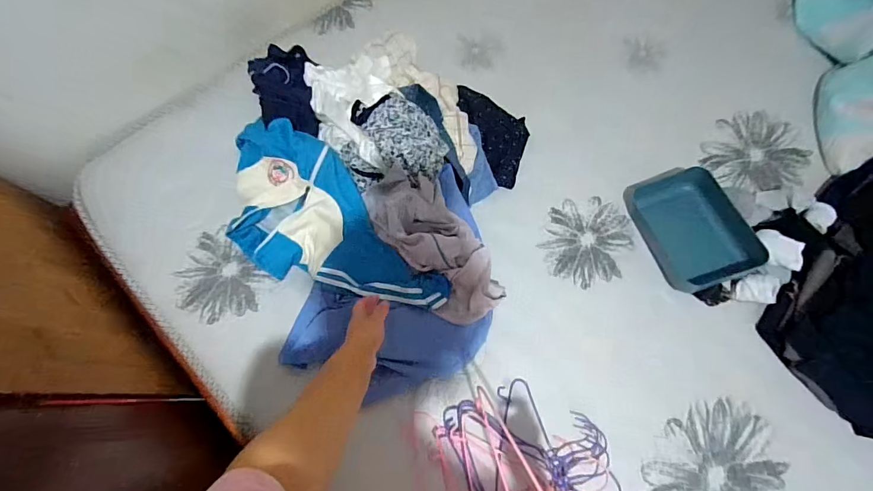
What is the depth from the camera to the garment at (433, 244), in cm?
80.3
